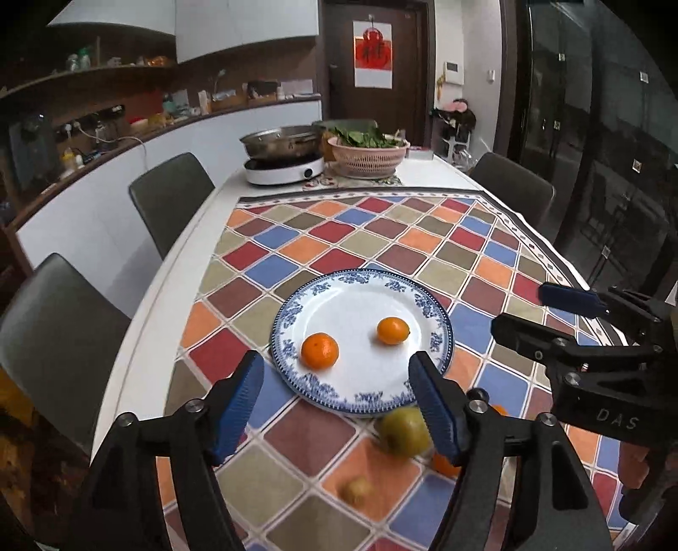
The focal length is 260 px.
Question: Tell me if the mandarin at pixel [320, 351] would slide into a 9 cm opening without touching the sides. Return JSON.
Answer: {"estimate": true}

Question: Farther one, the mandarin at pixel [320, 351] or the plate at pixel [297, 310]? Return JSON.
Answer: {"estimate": "plate"}

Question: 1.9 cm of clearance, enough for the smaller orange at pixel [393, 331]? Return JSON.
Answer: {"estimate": false}

